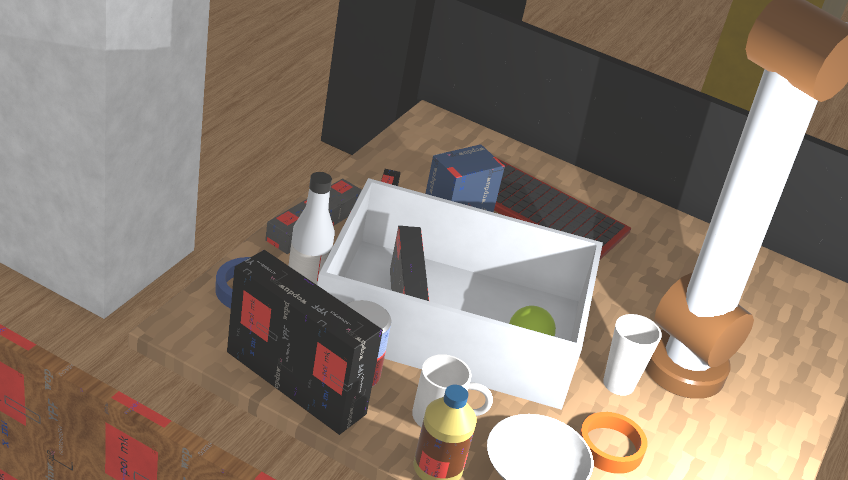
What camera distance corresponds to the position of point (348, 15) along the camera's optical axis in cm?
335.8

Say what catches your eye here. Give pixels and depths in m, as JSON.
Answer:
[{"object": "cup", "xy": [630, 352], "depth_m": 1.715}]

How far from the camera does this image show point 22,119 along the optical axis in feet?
8.733

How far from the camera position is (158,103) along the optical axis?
2.685 m

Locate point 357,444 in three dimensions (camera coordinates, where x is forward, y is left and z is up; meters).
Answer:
(1.613, 0.089, -0.274)

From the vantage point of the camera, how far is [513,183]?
2.144m

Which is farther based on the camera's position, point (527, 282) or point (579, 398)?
point (527, 282)

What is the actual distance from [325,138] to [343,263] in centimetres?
182.2

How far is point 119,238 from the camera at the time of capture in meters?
2.777

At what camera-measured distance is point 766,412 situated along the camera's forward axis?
1.798m

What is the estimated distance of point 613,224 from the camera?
209.3 centimetres

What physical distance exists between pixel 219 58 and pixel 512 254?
2253mm

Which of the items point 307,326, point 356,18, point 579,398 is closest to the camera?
point 307,326

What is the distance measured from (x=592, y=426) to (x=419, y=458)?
27.6 cm

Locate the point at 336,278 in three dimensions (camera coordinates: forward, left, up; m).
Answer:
(1.691, 0.123, -0.054)

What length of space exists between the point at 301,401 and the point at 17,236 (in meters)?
1.489

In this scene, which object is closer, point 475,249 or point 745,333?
point 745,333

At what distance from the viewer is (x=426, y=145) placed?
222.7 cm
